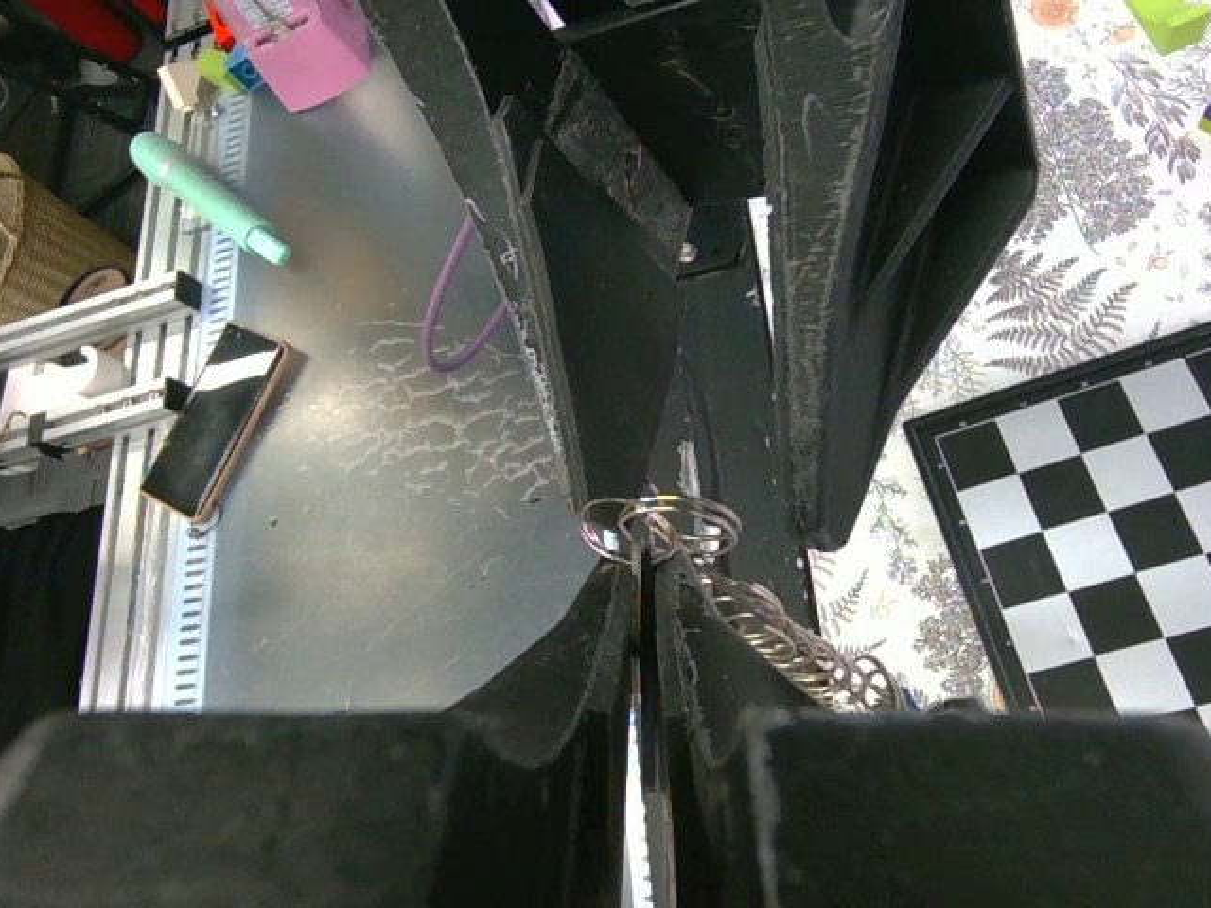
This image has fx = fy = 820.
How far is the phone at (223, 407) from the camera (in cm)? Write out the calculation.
Physical size ≈ 16.1 cm
Edge pixels: (171, 508), (261, 335)
Apparent size = √((261 - 171)² + (508 - 335)²) = 195 px
Distance from the camera = focal length × physical size / apparent size = 820 × 16.1 / 195 = 67.7 cm
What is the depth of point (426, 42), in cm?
13.1
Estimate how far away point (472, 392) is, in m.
0.622
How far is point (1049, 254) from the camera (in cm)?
52.0
